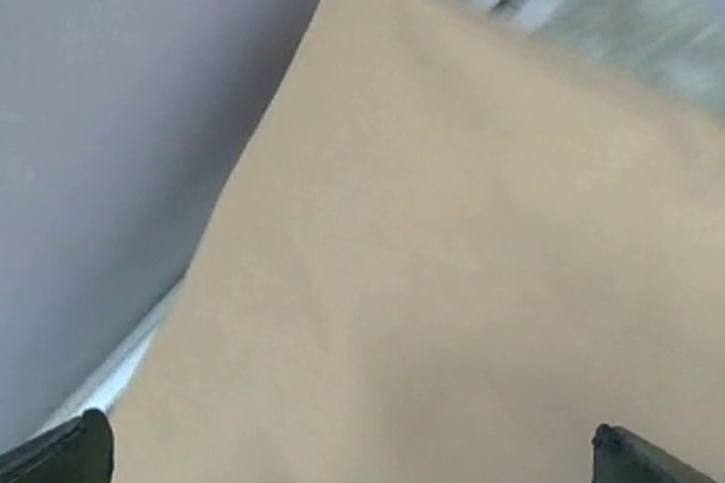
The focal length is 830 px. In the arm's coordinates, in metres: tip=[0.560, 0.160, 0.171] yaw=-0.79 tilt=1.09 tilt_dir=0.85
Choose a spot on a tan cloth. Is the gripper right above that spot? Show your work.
Tan cloth: pixel (482, 251)
Going straight down, the gripper lands at: (406, 470)
Gap right in the picture: about 0.023 m
Gap up in the picture: about 0.066 m
Picture right, in the arm's axes = (cos(yaw), sin(yaw)) = (cos(-0.79), sin(-0.79)) = (0.704, -0.710)
Picture up, in the arm's axes = (-sin(yaw), cos(yaw)) = (0.710, 0.704)
Move = gap right * picture right + gap up * picture up = 0.023 * (0.704, -0.710) + 0.066 * (0.710, 0.704) = (0.063, 0.030) m
Goal = tip + move = (0.560, 0.160) + (0.063, 0.030) = (0.623, 0.190) m
Length of the move = sqrt(0.063^2 + 0.030^2) = 0.070 m
Lined up (within 0.02 m)? 0.070 >= 0.02, so no
